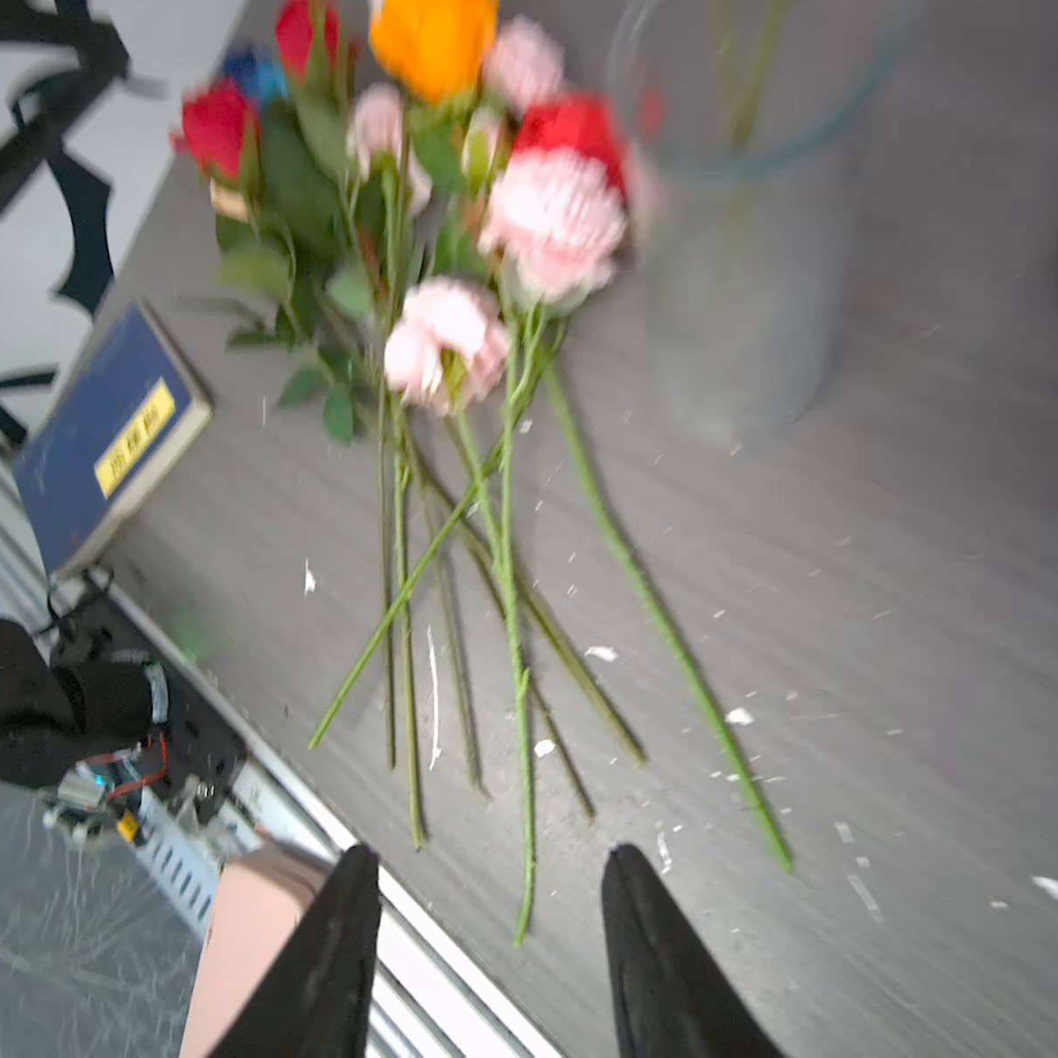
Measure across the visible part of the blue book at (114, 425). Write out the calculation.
True size ≈ 18.7 cm
Endpoints: (32, 525), (176, 351)
Size in pixels = √((176 - 32)² + (525 - 351)²) = 226 px
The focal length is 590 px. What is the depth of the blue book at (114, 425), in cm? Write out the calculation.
Depth = focal length · true size / size in pixels = 590 · 18.7 / 226 = 48.8 cm
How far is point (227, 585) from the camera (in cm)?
43.3
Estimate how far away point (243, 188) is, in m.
0.379
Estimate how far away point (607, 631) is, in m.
0.333
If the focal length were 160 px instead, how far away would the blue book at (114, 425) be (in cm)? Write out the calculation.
Depth = focal length · true size / size in pixels = 160 · 18.7 / 226 = 13.2 cm
